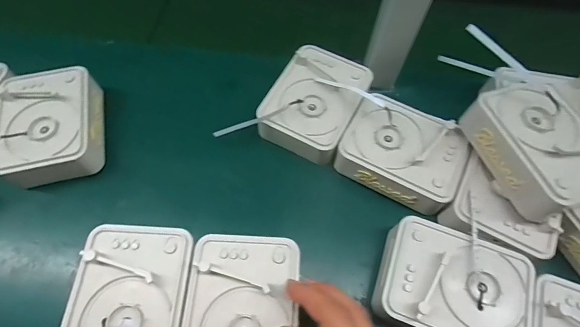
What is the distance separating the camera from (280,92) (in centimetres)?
39.2

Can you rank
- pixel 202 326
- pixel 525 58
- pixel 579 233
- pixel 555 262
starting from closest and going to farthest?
pixel 202 326 < pixel 579 233 < pixel 555 262 < pixel 525 58

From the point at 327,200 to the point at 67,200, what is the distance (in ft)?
0.963

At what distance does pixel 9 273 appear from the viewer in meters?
0.337

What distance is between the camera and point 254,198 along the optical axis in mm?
419

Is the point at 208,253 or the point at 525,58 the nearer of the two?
the point at 208,253

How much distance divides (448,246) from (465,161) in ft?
0.321

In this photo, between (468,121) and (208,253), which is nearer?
(208,253)

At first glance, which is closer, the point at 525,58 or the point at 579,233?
the point at 579,233

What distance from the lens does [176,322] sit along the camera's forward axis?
11.17 inches

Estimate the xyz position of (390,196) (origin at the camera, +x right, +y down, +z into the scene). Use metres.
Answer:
(0.111, 0.036, 0.373)

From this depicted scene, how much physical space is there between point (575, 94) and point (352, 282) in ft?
1.112

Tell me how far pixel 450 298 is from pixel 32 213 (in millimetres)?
432

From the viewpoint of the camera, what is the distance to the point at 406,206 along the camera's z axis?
1.209 ft

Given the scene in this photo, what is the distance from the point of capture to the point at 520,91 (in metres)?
0.339

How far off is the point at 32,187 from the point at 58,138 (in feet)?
0.209

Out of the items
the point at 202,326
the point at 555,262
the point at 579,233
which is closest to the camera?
the point at 202,326

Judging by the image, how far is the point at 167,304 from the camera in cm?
28.7

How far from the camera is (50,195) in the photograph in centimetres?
37.5

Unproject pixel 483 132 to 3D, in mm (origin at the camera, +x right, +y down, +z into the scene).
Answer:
(190, -31, 335)

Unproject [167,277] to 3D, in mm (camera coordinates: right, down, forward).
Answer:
(-107, 100, 297)

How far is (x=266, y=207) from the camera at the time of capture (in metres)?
0.415

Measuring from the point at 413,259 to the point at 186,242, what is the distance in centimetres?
21.0
